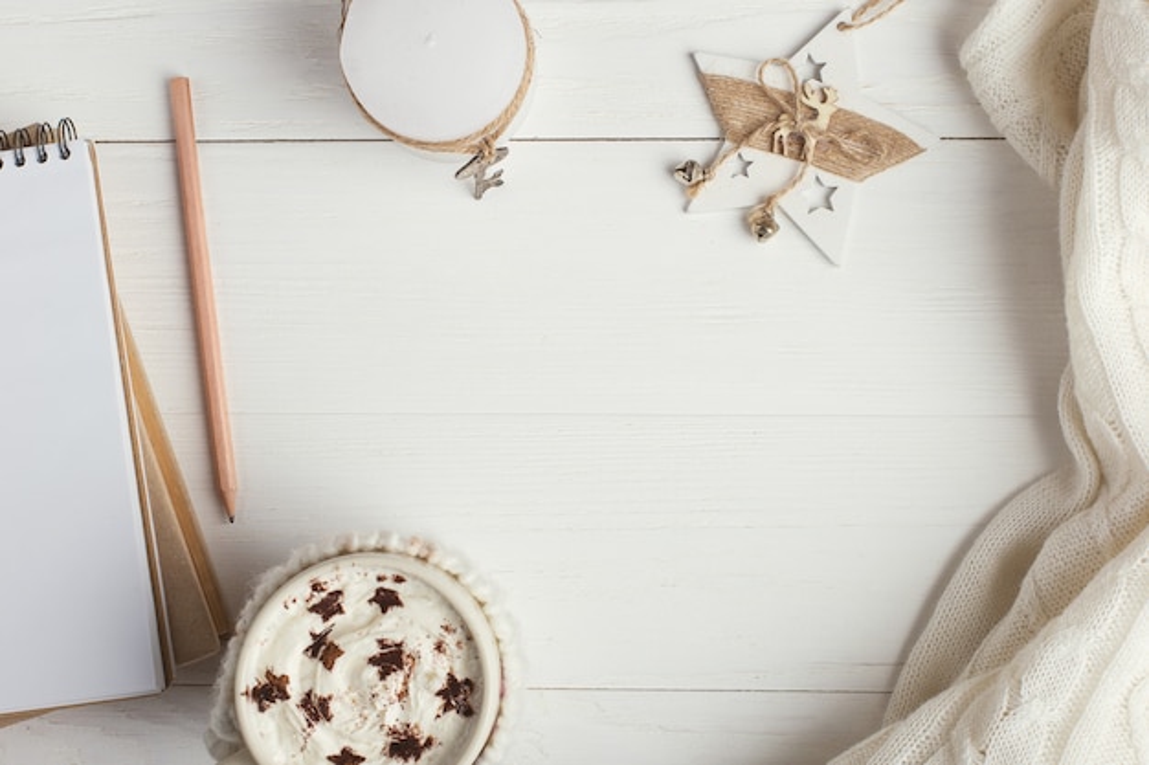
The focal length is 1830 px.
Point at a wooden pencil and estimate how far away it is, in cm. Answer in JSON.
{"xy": [204, 294], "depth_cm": 71.5}
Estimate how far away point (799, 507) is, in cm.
71.8
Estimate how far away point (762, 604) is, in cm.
72.0
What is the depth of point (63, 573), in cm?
71.0
